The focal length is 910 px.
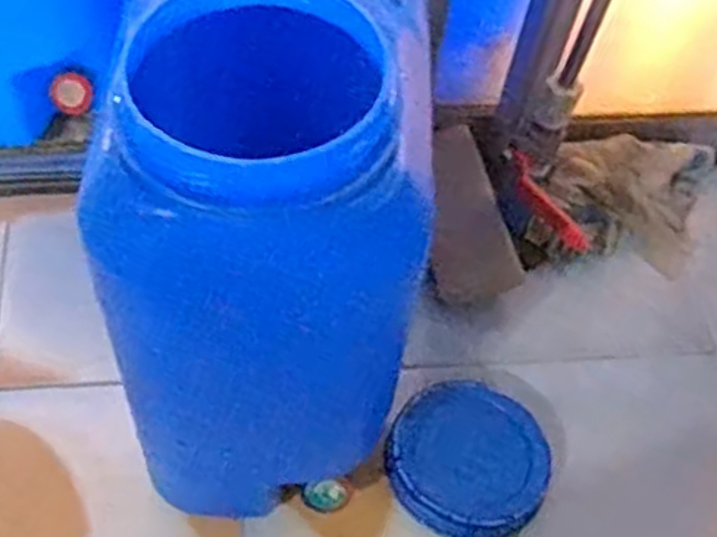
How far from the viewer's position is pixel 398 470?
2.247 feet

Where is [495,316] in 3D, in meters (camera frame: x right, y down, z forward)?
(0.111, 0.040, 0.787)

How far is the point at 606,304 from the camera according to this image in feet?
2.663

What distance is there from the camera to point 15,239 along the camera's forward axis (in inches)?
31.09

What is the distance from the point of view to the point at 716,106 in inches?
33.17

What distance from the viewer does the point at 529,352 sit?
77.6 cm

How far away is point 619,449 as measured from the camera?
737mm

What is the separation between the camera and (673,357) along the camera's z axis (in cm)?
79.4

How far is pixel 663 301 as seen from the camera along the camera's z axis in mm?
824

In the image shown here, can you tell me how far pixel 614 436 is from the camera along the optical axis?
29.26 inches

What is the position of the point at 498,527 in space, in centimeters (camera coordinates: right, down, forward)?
(9.8, 18.8, 67.8)
